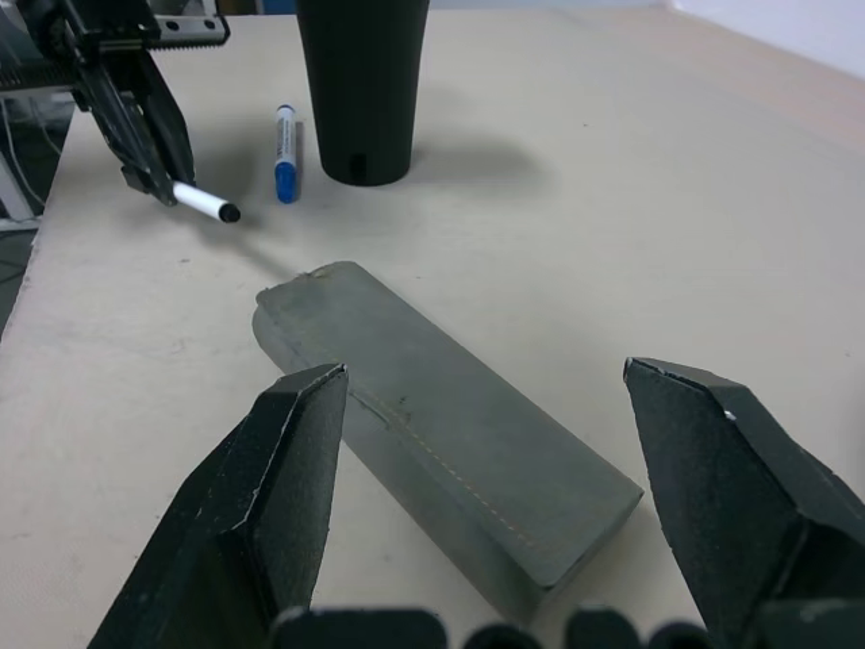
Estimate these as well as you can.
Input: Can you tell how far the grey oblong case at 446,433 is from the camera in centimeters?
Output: 17.0
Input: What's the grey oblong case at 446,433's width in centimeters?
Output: 5.6
